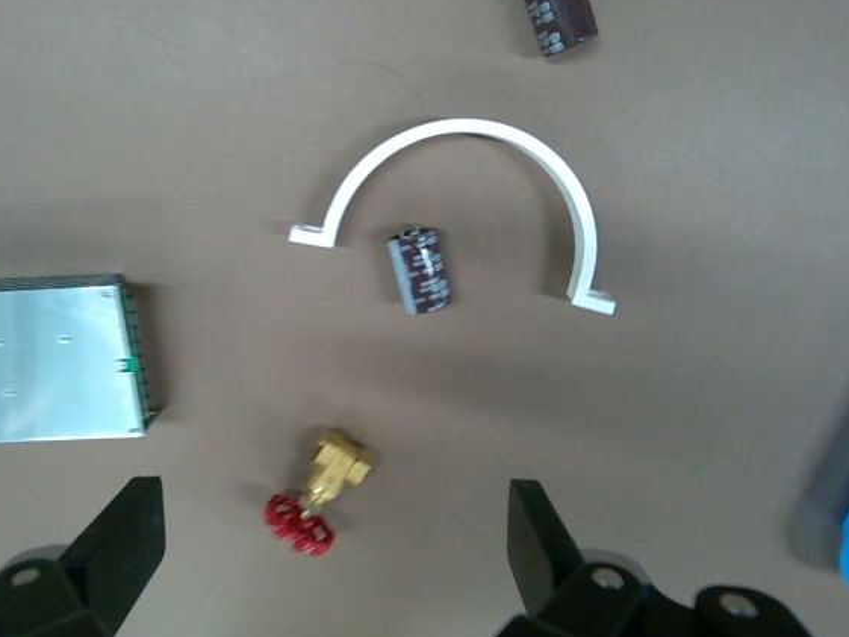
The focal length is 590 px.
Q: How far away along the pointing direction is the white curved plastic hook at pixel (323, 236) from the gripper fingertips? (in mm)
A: Roughly 184 mm ahead of the tips.
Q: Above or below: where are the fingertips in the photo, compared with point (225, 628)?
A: The fingertips appear above point (225, 628) in the photo.
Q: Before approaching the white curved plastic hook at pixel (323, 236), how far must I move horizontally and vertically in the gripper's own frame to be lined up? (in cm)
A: It's 1.9 cm left and 7.7 cm up in the gripper's frame.
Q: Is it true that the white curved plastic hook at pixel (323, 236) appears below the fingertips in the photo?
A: No.
